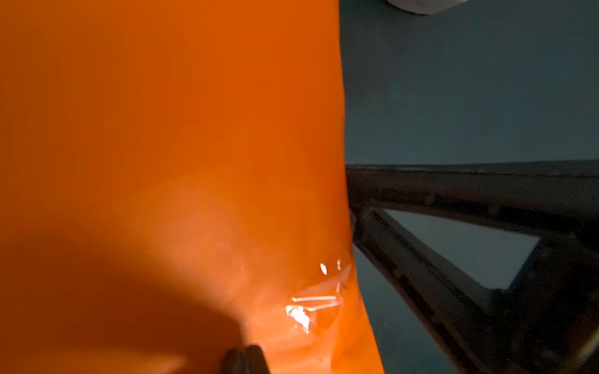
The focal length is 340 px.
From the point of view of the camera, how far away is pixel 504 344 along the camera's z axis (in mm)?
102

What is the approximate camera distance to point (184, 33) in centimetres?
6.6

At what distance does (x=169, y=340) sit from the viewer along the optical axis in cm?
8.3

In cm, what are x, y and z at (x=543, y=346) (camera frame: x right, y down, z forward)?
(6.0, 3.7, 9.6)

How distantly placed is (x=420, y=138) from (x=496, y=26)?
10.9 centimetres

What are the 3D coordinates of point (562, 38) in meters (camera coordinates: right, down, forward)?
(0.231, -0.126, 0.343)

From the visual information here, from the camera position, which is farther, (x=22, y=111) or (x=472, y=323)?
(x=472, y=323)

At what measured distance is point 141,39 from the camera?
0.202 ft

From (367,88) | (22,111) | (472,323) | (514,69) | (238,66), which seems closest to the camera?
(22,111)

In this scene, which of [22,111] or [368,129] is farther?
[368,129]

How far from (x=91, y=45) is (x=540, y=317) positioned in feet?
0.407

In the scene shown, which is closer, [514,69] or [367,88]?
[367,88]

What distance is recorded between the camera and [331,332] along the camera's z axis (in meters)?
0.109

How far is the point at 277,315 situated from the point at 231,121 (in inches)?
2.17

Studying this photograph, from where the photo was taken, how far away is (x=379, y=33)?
203 millimetres

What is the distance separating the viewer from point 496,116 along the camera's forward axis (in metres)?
0.293

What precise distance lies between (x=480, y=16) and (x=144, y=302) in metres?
0.280

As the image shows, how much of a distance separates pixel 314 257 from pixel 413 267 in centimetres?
3.6

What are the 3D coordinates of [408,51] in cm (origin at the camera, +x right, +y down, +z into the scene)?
(6.5, -7.9, 22.0)

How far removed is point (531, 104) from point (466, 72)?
104 millimetres

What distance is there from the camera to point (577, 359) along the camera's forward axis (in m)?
0.092

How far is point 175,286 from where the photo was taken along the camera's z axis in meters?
0.081

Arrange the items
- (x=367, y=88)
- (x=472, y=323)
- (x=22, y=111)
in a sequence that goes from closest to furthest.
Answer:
(x=22, y=111), (x=472, y=323), (x=367, y=88)
